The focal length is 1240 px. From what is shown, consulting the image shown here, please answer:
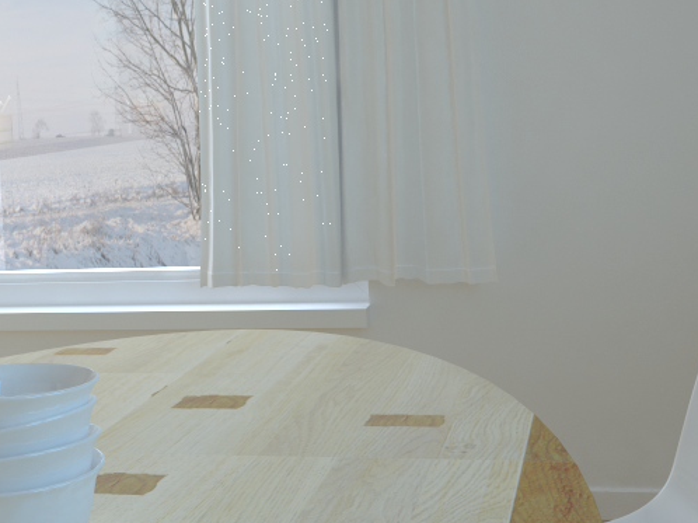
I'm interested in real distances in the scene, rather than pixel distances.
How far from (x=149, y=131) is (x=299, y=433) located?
2.13m

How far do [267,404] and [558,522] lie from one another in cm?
54

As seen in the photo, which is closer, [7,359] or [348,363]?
[348,363]

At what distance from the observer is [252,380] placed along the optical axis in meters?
1.73

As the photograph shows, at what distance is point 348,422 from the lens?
1.50 metres

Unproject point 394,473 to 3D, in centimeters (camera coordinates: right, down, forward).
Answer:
(5, 21, 130)

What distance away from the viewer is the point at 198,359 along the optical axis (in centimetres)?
188

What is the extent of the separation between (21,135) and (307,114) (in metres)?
0.94

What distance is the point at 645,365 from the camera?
318cm

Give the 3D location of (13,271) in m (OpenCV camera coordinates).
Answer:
(-0.98, 0.03, 3.61)

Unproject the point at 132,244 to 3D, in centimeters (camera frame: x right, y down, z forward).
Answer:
(-61, -5, 352)

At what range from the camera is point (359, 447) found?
4.58 ft

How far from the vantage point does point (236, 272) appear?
129 inches

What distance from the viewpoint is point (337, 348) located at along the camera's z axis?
1914mm

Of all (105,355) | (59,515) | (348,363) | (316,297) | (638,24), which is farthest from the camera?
(316,297)

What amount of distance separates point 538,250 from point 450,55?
1.78 feet

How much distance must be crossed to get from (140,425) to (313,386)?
0.26 m

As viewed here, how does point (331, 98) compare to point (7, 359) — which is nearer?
point (7, 359)

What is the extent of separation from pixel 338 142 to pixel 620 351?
2.89ft

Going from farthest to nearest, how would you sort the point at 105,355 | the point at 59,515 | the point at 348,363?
the point at 105,355
the point at 348,363
the point at 59,515

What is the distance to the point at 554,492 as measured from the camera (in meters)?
1.22

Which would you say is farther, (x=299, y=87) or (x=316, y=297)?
(x=316, y=297)

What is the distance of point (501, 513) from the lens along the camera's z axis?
117cm
